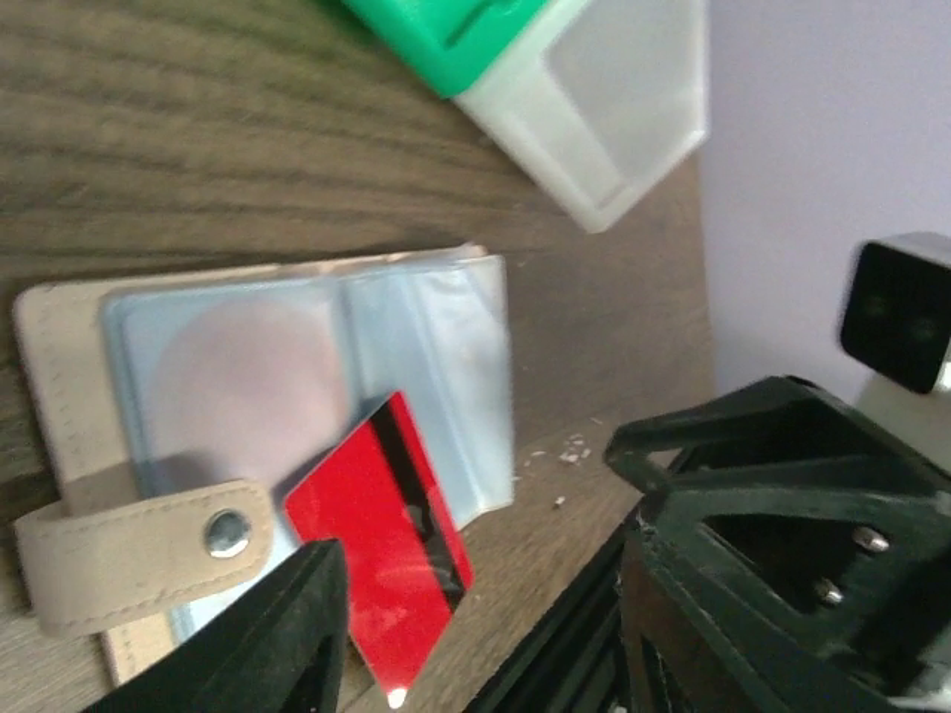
Operator: After releasing the red card located at <372, 496>, which way in the camera image should the wrist move to get to the shiny metal snap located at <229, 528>, right or left?
Robot: left
Operator: After a pan to centre the shiny metal snap that stops halfway, on which side of centre does the shiny metal snap remain, right or left?
Robot: left
